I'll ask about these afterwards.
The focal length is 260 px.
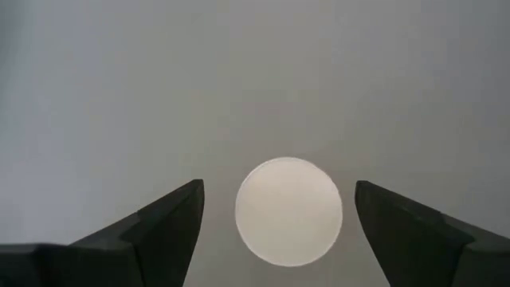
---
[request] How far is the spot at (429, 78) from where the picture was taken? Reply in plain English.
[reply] Approximately 0.173m.
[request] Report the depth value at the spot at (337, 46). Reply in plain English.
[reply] It's about 0.178m away.
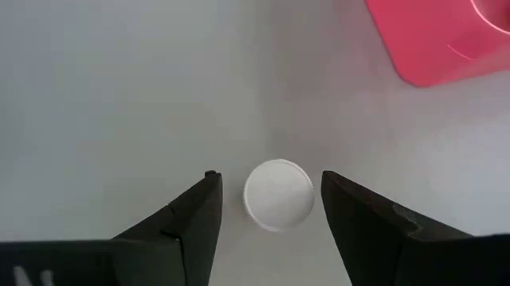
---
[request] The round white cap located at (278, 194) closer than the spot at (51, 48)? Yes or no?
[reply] yes
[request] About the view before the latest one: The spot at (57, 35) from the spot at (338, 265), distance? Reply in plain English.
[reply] I'd say 0.259m.
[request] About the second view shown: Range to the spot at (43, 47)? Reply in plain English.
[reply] The spot at (43, 47) sits about 0.167m away.
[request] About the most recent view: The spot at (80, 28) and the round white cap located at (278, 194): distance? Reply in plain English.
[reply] It comes to 0.176m.
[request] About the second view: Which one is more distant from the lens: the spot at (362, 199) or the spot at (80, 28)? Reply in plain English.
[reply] The spot at (80, 28) is the farther one.
